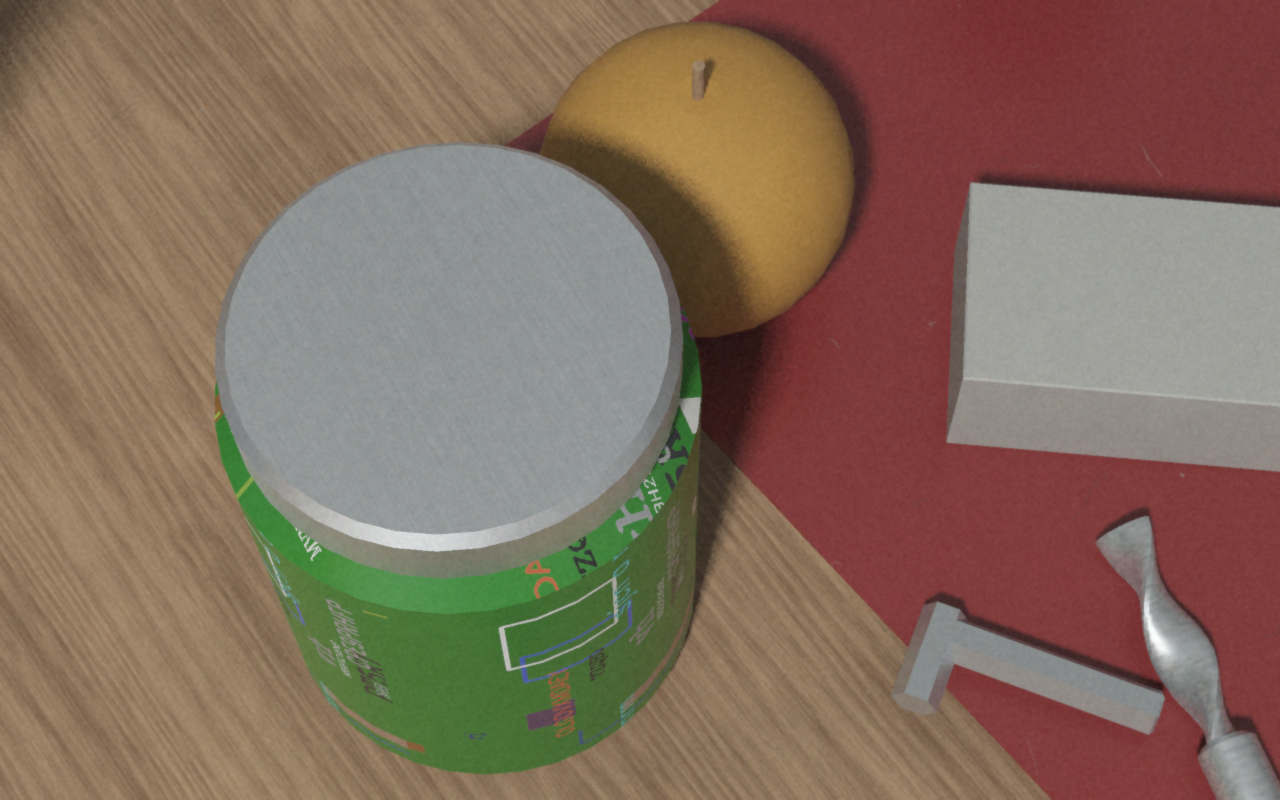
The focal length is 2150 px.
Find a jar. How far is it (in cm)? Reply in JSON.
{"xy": [467, 450], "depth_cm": 34.6}
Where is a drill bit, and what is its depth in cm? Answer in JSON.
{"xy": [1189, 670], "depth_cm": 43.6}
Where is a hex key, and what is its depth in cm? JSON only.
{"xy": [1015, 667], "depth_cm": 43.7}
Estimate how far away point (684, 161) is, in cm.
43.2
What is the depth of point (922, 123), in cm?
51.0
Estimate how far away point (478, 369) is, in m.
0.353
